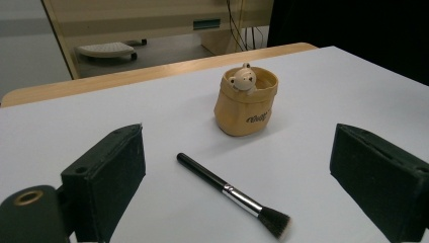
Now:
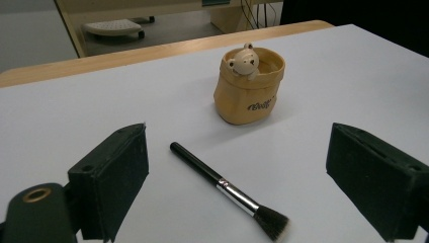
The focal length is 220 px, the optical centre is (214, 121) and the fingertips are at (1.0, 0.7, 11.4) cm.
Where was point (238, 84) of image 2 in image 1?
[238, 99]
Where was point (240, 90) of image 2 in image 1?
[239, 104]
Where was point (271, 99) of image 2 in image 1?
[267, 112]
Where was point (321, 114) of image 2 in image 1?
[313, 125]
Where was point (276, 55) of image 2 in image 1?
[270, 73]
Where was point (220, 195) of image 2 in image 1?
[225, 199]
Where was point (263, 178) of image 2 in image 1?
[264, 183]
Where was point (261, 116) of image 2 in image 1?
[258, 128]
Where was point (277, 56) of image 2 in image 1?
[271, 74]
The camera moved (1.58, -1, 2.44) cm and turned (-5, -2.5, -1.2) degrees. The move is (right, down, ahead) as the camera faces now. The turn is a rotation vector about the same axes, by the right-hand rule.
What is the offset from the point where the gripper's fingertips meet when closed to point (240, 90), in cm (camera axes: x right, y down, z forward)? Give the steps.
In image 1: (239, 104)
Lens distortion: small
Corrected for the turn = (239, 104) rotated by (5, 2.5, 1.2) degrees = (250, 85)
Shift in x = 250 − 240 = 10 px
Pixels from centre = 250 − 214 = 36 px
Depth = (focal length × move right − pixels from centre × move ahead) ÷ shift = (220 × 1.58 − 36 × 2.44) ÷ 10 = (347.6 − 87.84) ÷ 10 = 259.76 ÷ 10 = 26.0 cm
Right of the camera = (x − centre x) × depth ÷ focal length = (240 − 214) × 26.0 ÷ 220 = 3.1 cm
Down from the camera = (y − centre y) × depth ÷ focal length = (90 − 121) × 26.0 ÷ 220 = -3.7 cm
From the fingertips = (right, down, depth) − fingertips = (3.1, -3.7, 26.0) − (1.0, 0.7, 11.4) = (2.1, -4.4, 14.6) cm
Between the fingers? no
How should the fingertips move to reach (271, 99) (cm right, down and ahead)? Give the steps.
In image 1: (267, 112)
Lens distortion: small
Corrected for the turn = (267, 112) rotated by (5, 2.5, 1.2) degrees = (278, 94)
Shift in x = 278 − 271 = 7 px, too small to triangulate
Depth ≈ 28.0 cm
Right of the camera = (x − centre x) × depth ÷ focal length = (271 − 214) × 28.0 ÷ 220 = 7.3 cm
Down from the camera = (y − centre y) × depth ÷ focal length = (99 − 121) × 28.0 ÷ 220 = -2.8 cm
From the fingertips = (right, down, depth) − fingertips = (7.3, -2.8, 28.0) − (1.0, 0.7, 11.4) = (6.3, -3.5, 16.6) cm
Between the fingers? no
